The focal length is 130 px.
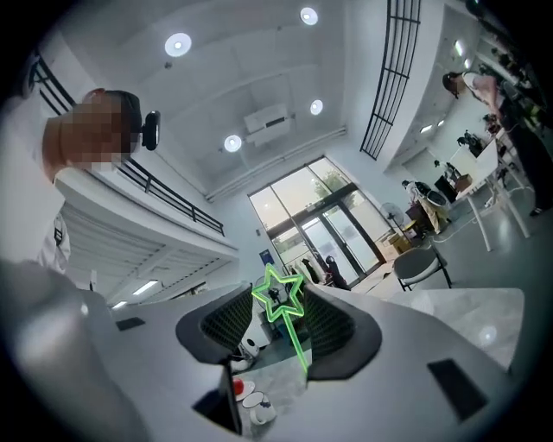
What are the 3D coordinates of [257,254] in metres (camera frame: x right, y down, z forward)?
(-0.563, 0.989, 3.585)

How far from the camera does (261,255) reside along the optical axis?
3.550 meters

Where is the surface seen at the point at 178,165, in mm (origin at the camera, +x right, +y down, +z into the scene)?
(-2823, -1548, 3064)

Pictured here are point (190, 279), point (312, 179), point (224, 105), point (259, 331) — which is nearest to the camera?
point (259, 331)

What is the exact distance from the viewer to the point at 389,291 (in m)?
1.653

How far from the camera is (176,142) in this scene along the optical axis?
10.236ft

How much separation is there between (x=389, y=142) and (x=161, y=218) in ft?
19.748

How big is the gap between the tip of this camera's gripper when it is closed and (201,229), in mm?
2812

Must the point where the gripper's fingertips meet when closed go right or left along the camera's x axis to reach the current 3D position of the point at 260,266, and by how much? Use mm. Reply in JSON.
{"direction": "left", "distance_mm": 442}

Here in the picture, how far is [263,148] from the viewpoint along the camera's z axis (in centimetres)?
461.8

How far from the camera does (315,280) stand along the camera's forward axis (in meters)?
2.902

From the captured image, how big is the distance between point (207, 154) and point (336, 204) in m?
4.730

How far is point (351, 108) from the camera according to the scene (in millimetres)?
3599

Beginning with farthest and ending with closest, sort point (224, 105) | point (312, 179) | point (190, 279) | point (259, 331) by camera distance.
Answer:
point (312, 179), point (190, 279), point (224, 105), point (259, 331)

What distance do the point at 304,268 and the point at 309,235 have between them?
1.024 metres

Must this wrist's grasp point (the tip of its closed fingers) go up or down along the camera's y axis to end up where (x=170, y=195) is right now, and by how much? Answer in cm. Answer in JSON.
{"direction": "up", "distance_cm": 57.7}

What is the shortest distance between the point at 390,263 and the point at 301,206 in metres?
3.085

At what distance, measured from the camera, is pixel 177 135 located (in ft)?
9.751

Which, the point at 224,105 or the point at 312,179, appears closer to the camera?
the point at 224,105

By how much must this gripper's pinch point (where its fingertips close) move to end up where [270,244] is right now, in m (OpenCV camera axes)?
(-0.193, 0.675, 3.564)

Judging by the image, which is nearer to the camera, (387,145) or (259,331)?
(259,331)

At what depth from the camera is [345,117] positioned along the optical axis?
4.182 meters

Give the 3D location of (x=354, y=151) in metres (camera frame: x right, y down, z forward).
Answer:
(3.095, -2.706, 4.418)

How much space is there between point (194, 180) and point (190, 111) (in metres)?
2.122

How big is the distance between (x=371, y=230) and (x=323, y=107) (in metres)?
4.848

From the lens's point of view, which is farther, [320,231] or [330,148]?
[330,148]

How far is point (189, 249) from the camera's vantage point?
2.164 metres
